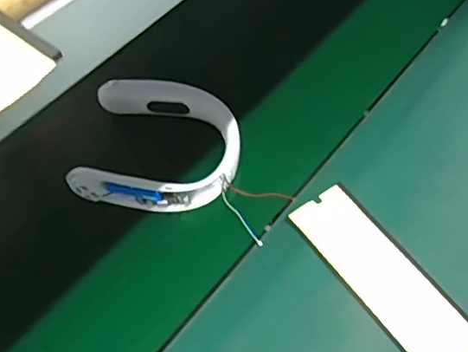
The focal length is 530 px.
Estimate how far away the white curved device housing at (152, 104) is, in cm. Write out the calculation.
Endpoints: (66, 174), (236, 174)
Actual span ≈ 22.5 cm
Span in the image = 236 - 66 = 170 px
Distance = focal length * actual span / span in the image = 530 * 22.5 / 170 = 70.1 cm
